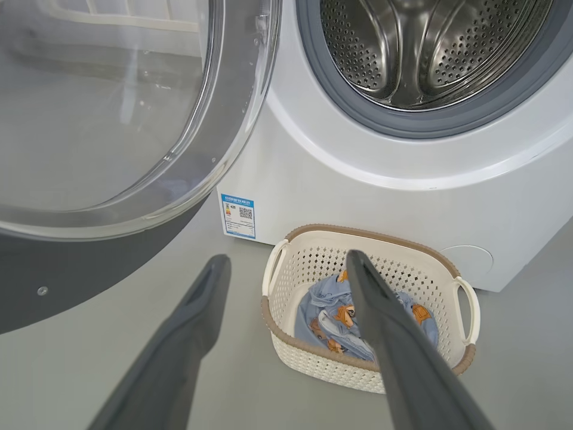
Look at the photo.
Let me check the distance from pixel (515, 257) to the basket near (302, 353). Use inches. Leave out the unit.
15.5
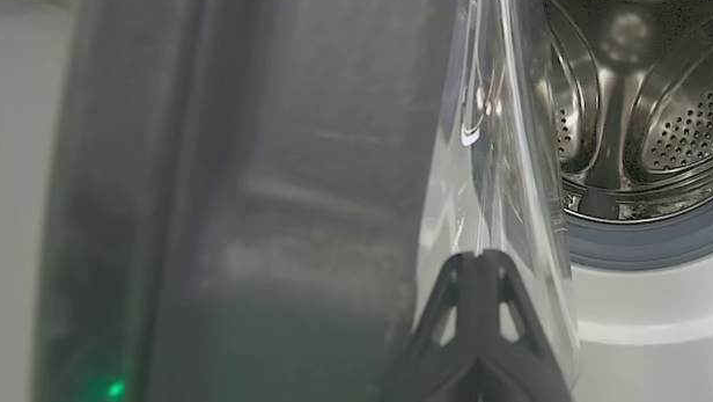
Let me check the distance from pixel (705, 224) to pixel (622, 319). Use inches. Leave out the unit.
5.1
